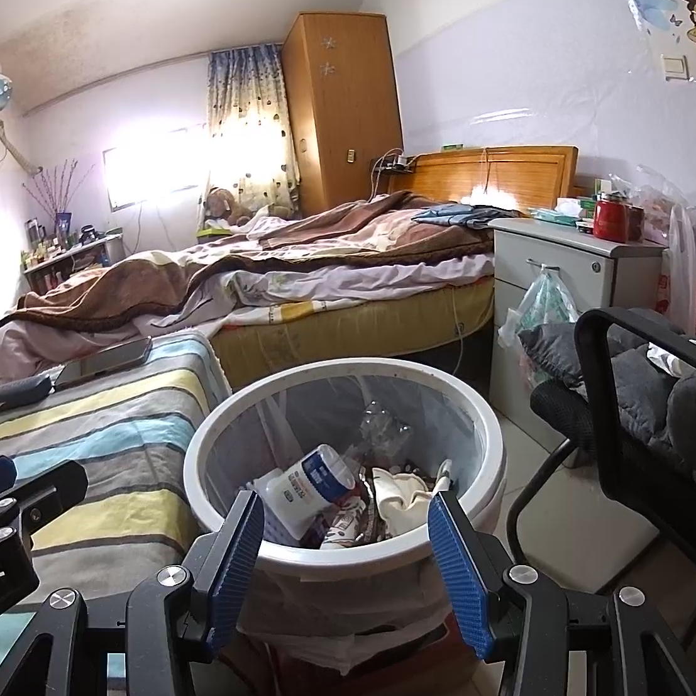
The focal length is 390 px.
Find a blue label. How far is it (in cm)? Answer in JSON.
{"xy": [318, 475], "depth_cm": 30.3}
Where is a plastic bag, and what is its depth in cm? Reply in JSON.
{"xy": [548, 301], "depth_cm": 74.8}
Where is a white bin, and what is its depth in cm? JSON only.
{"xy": [332, 608], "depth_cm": 22.2}
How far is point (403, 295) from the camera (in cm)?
96.2
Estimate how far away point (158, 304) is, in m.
0.94
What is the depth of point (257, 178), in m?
2.55
